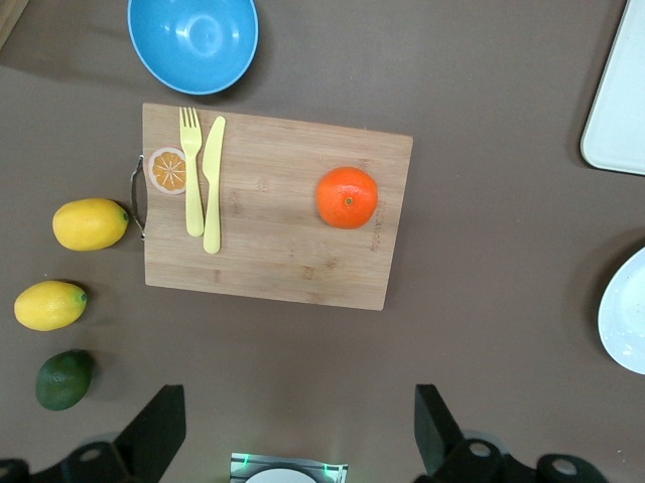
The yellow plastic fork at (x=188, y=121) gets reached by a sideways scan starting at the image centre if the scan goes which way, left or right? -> left
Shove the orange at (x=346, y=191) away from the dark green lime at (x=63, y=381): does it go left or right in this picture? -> right
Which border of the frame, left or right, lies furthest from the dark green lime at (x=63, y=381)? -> right
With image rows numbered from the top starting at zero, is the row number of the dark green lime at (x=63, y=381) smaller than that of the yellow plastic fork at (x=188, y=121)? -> no
